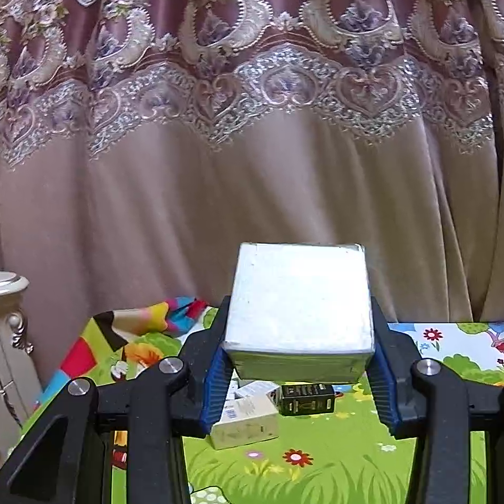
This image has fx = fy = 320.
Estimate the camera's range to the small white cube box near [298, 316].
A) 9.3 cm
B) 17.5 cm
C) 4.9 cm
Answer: A
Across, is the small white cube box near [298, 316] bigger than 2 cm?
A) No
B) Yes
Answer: B
